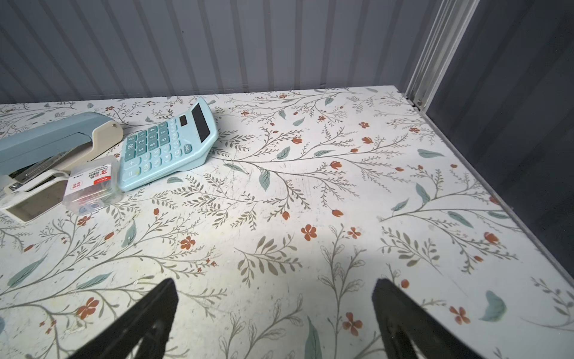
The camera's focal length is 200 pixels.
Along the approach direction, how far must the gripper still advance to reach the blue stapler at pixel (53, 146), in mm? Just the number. 195
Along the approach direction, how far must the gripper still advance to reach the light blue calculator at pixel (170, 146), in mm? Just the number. 209
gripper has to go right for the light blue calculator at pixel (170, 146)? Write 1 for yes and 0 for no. 0
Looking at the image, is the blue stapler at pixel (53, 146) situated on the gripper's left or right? left
